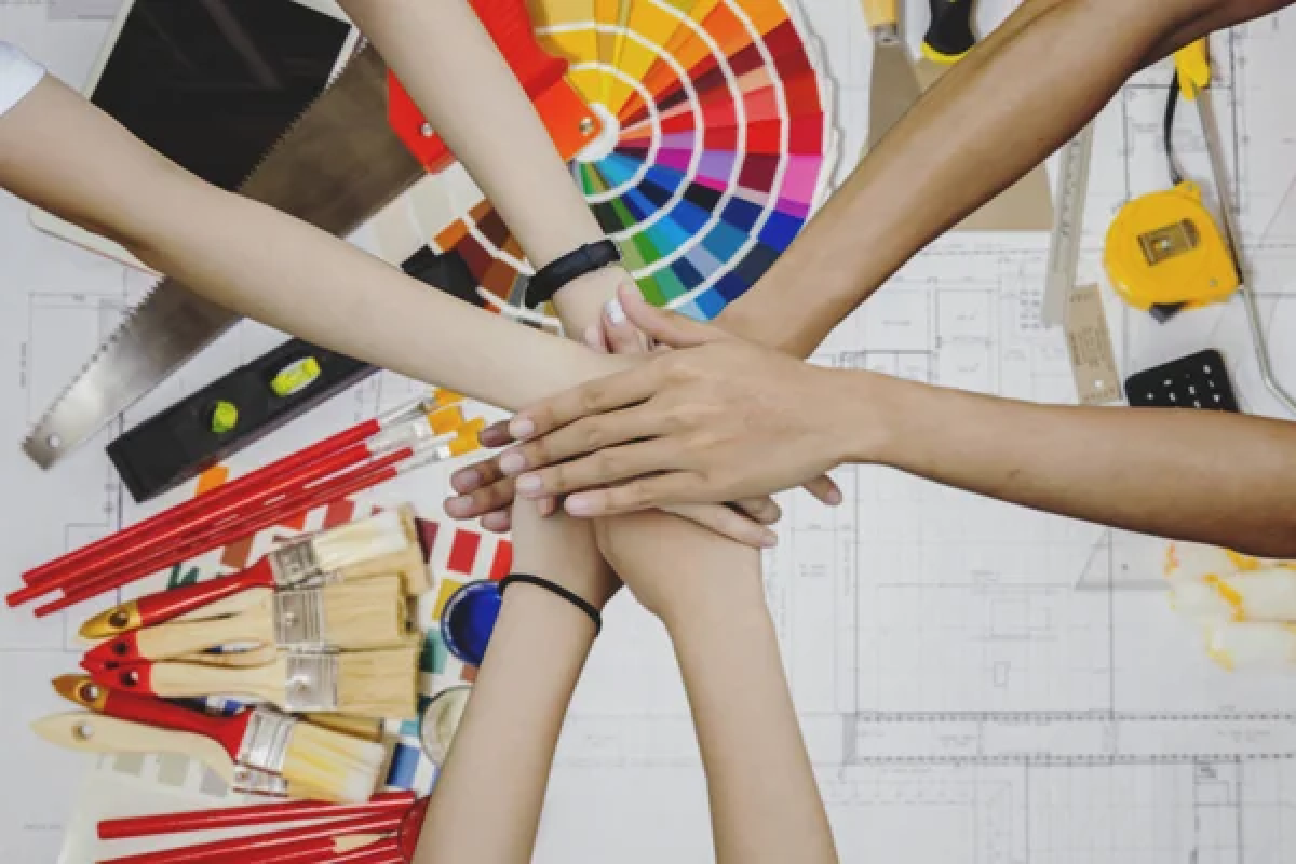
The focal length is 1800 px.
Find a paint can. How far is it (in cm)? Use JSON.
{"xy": [469, 621], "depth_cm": 108.5}
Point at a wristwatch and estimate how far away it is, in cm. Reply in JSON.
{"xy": [569, 271], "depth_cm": 96.1}
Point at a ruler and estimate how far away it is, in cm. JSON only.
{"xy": [1068, 227], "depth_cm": 109.7}
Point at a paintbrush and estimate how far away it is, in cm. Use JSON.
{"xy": [288, 571], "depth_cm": 107.6}
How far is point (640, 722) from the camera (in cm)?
109.5
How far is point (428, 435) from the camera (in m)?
1.090
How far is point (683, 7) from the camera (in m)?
1.106
